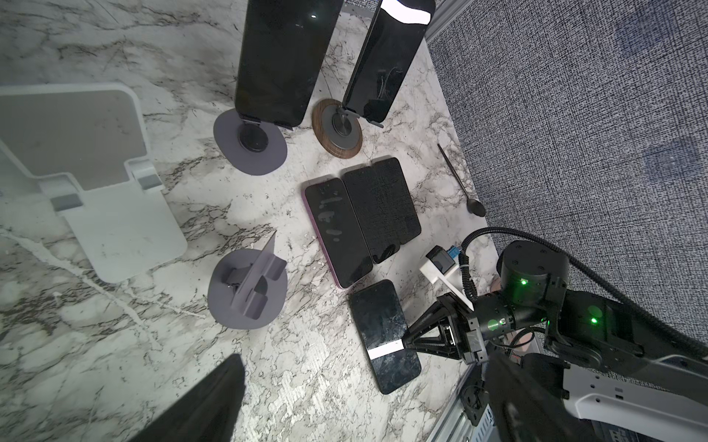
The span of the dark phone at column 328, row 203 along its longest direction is 144 mm.
